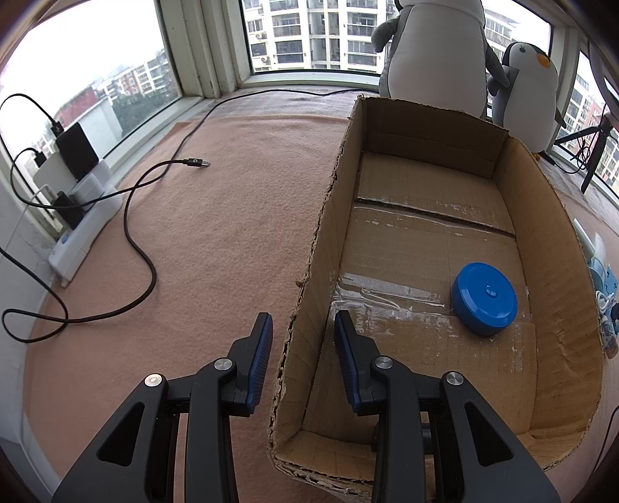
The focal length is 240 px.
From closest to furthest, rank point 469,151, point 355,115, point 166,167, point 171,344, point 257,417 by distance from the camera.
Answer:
point 257,417, point 171,344, point 355,115, point 469,151, point 166,167

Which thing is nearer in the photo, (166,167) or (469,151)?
(469,151)

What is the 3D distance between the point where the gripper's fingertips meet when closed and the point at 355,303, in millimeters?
31

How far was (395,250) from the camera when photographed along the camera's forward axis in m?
0.154

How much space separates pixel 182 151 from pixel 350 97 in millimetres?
285

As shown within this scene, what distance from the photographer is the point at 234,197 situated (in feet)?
0.658

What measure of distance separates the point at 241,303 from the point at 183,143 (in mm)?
264

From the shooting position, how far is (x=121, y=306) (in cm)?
14.6

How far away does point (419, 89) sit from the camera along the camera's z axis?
241mm

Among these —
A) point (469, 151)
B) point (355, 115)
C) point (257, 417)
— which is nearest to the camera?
point (257, 417)

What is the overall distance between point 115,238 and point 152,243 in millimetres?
63

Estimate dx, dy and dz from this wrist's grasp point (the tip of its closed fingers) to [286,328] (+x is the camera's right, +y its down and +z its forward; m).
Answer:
(-0.011, 0.006, 0.003)

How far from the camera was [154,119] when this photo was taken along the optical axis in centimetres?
31.6

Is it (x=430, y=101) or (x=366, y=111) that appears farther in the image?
(x=430, y=101)

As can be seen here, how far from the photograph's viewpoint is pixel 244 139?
0.855ft

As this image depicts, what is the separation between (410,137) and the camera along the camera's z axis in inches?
7.70

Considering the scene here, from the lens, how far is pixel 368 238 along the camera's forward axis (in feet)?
0.531

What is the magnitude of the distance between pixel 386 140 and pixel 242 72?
0.391m

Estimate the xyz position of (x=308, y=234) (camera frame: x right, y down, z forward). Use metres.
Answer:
(0.003, -0.017, 0.171)

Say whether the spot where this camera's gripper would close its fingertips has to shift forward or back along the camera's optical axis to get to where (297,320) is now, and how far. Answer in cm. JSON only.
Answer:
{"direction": "back", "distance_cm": 5.7}

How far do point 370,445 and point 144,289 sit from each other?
18.4cm

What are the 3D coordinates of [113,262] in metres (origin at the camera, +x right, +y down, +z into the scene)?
(-0.180, 0.004, 0.172)

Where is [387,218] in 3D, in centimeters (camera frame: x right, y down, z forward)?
(6.2, -3.0, 17.0)

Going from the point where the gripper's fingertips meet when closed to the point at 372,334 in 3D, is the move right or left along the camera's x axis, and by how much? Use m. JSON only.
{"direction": "right", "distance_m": 0.038}

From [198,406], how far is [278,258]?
11.5cm

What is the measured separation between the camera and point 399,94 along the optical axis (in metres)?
0.265

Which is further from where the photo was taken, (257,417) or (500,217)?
(500,217)
